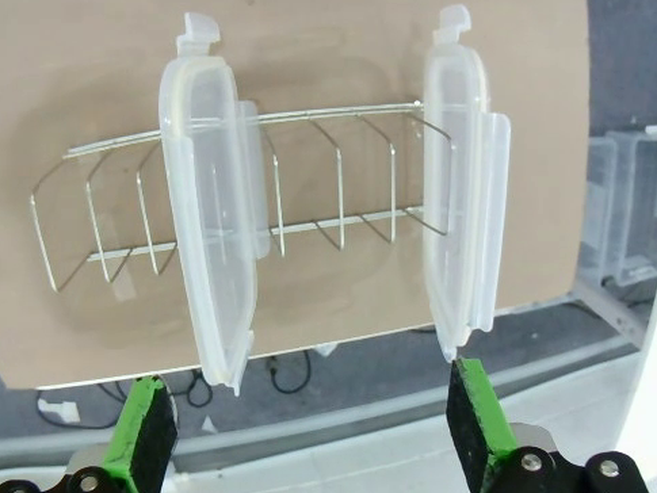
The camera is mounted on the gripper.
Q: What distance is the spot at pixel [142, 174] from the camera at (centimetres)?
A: approximately 35.9 cm
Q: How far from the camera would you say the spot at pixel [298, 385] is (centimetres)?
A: approximately 157.5 cm
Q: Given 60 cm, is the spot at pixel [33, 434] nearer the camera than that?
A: no
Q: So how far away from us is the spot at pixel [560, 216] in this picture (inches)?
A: approximately 17.8 in
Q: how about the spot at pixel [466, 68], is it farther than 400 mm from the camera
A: no
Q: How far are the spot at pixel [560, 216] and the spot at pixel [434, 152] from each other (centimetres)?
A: approximately 16.8 cm
